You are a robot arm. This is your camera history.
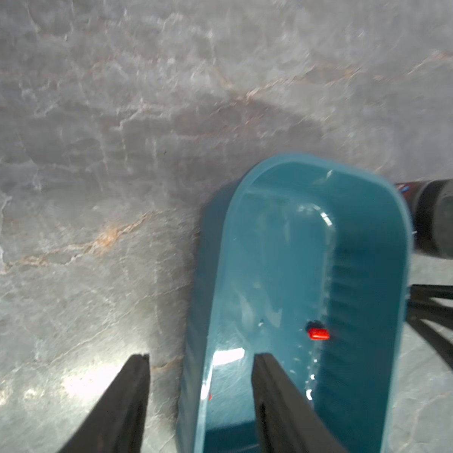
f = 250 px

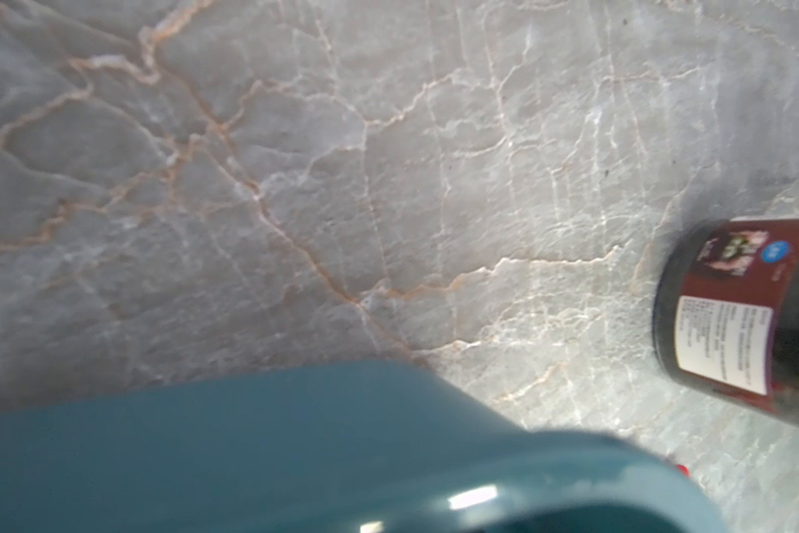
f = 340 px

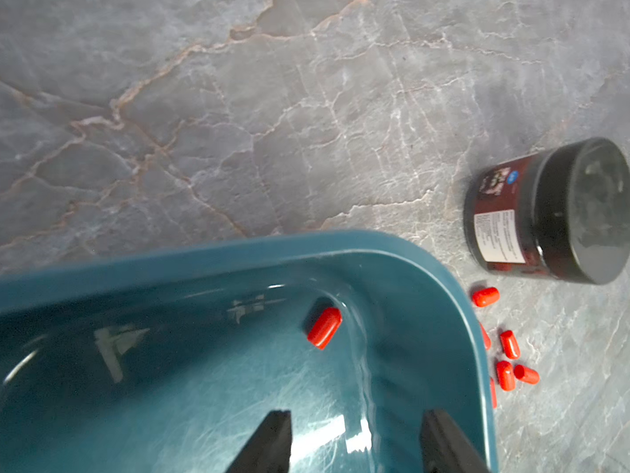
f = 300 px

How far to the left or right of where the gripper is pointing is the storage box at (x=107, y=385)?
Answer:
87 mm left
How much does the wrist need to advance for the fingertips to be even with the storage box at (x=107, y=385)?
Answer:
about 13 mm
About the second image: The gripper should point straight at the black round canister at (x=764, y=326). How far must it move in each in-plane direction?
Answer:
116 mm right, 33 mm up
